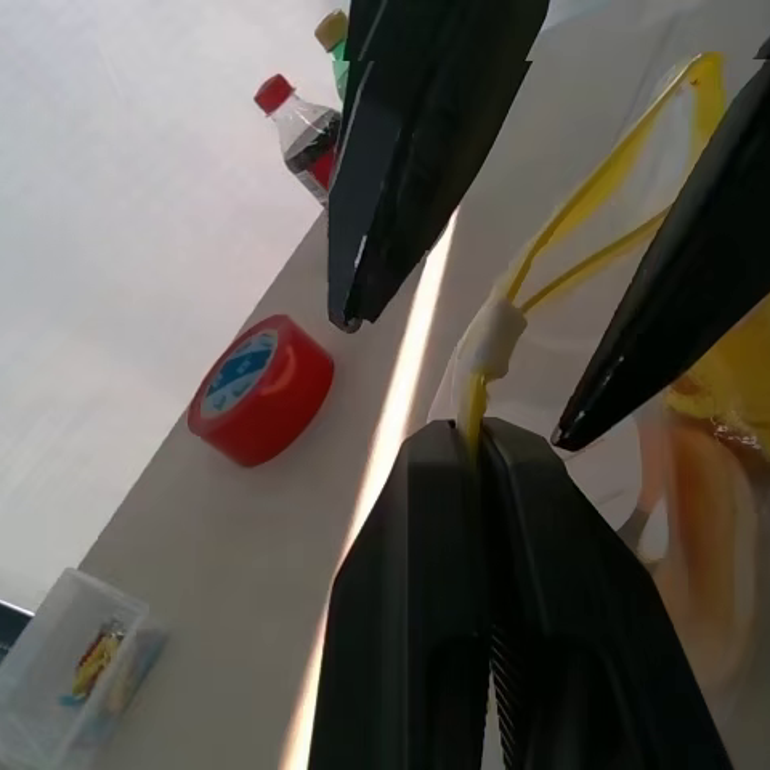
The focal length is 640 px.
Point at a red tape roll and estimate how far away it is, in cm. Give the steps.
Position in the image: (262, 393)
Edge pixels: (217, 448), (309, 336)
Size in the image = √((309 - 217)² + (448 - 336)²) = 145 px
True size ≈ 10.5 cm
Distance from the camera = focal length × true size / size in the image = 640 × 10.5 / 145 = 46.3 cm
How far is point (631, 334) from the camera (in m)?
0.079
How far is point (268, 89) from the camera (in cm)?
47.7
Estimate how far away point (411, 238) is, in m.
0.083
